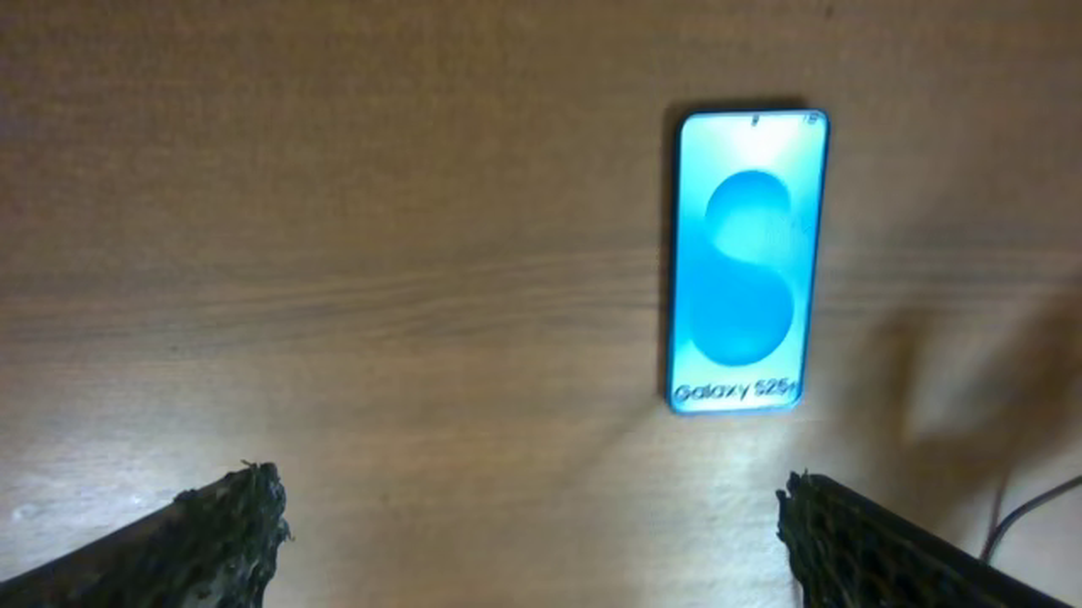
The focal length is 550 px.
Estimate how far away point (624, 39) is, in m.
0.255
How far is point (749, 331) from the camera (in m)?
0.290
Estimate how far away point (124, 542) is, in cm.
6.4
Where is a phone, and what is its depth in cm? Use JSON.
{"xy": [749, 152], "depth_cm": 26.5}
